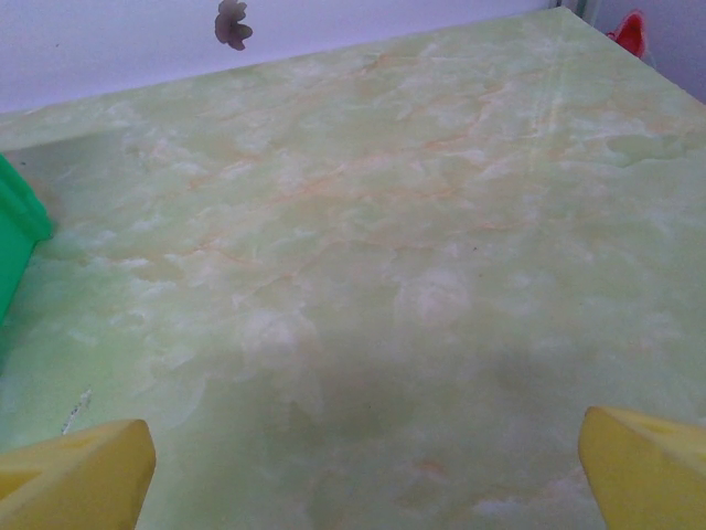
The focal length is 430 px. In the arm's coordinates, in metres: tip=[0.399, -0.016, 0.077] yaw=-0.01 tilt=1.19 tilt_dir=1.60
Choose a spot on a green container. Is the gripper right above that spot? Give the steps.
Green container: at (25, 225)
Going straight down, the gripper lands at: (384, 511)
Gap right in the image ≈ -0.187 m
Gap up in the image ≈ 0.139 m
Image right, in the arm's axes = (cos(yaw), sin(yaw)) = (cos(-0.01), sin(-0.01)) = (1.000, -0.010)
Image up, in the arm's axes = (-sin(yaw), cos(yaw)) = (0.010, 1.000)
Move = gap right × image right + gap up × image up = -0.187 × (1.000, -0.010) + 0.139 × (0.010, 1.000) = (-0.186, 0.141) m
Goal = tip + move = (0.399, -0.016) + (-0.186, 0.141) = (0.213, 0.125) m
Distance to move = √((-0.186)² + 0.141²) = 0.233 m
Lined up (within 0.02 m)? 0.233 ≥ 0.02, so no
